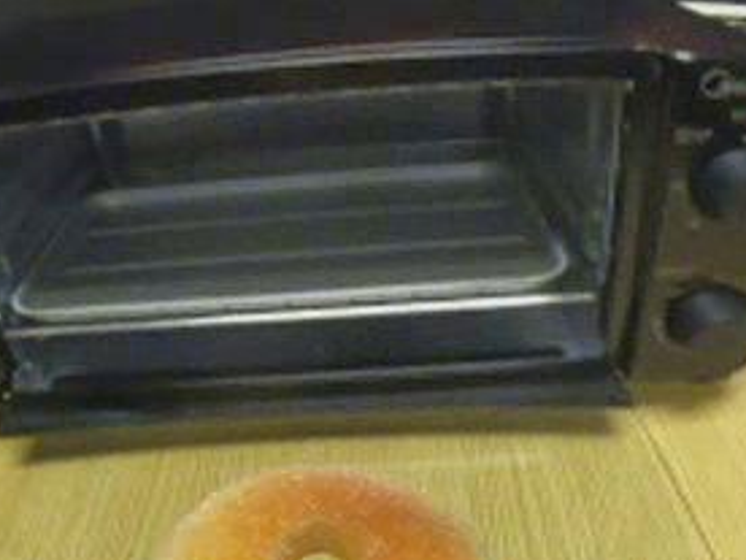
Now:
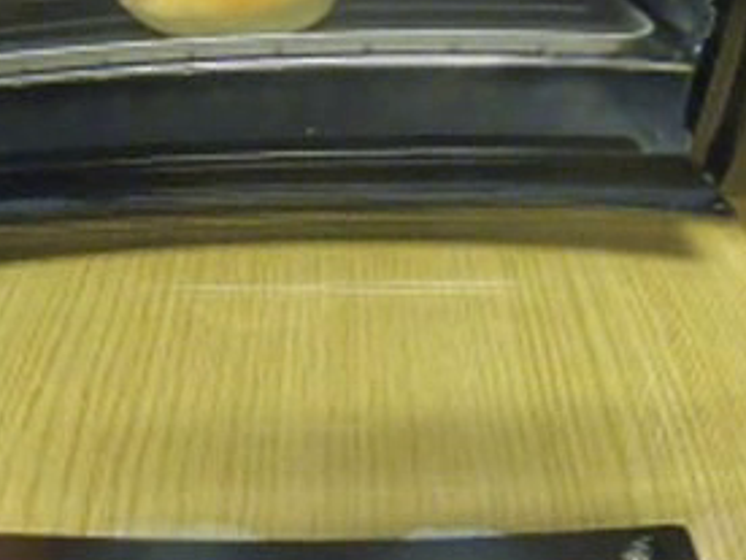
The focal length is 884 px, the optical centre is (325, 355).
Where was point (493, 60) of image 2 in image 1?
[445, 304]
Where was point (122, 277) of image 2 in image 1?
[187, 466]
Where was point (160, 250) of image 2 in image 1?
[214, 445]
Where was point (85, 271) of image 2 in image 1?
[159, 462]
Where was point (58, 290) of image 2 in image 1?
[140, 476]
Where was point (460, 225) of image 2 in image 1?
[434, 418]
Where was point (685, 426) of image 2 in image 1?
out of view
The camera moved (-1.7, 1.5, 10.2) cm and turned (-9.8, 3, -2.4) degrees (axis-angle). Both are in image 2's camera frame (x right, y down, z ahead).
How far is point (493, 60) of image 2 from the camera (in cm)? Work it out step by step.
Match in image 1: (445, 304)
Lens distortion: too large to triangulate
Estimated depth ≈ 24.5 cm
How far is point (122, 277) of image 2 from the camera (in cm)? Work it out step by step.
Match in image 1: (187, 466)
Lens distortion: too large to triangulate
Estimated depth ≈ 26.6 cm
